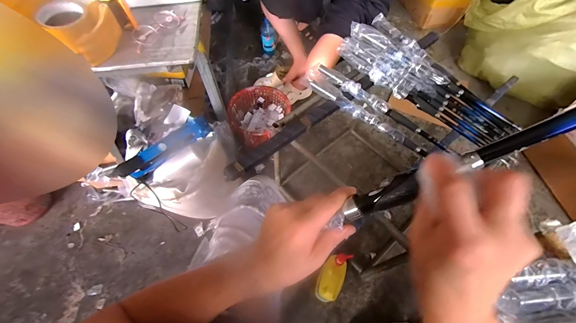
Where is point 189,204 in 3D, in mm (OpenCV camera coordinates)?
(-339, 149, 898)

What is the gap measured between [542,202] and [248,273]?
5.001 ft

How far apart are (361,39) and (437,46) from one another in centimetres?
110.5

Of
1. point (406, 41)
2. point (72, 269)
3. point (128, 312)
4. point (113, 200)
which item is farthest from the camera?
point (113, 200)

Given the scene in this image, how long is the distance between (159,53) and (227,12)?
138.0 centimetres

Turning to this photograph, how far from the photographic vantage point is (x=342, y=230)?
0.930 feet

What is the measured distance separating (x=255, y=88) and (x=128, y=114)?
0.59 meters

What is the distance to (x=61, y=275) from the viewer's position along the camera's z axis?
1.04 m

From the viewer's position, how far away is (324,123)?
4.702ft

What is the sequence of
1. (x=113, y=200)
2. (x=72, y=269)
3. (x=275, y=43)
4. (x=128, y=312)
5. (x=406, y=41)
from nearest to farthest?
(x=128, y=312), (x=406, y=41), (x=72, y=269), (x=113, y=200), (x=275, y=43)

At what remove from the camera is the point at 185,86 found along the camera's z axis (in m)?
1.35

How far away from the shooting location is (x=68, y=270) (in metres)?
1.05

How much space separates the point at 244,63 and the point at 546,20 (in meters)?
1.60

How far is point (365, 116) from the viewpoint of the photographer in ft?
2.60

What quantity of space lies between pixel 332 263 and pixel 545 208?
42.37 inches

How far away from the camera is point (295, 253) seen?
0.27 metres

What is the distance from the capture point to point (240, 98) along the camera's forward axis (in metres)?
1.23

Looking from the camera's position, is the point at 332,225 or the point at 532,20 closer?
the point at 332,225

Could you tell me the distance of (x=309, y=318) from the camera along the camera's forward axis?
97.7 cm

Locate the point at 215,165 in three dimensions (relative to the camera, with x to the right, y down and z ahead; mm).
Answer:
(-252, 14, 903)

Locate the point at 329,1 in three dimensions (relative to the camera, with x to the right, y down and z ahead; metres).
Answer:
(0.182, -0.699, 1.137)

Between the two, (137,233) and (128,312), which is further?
(137,233)
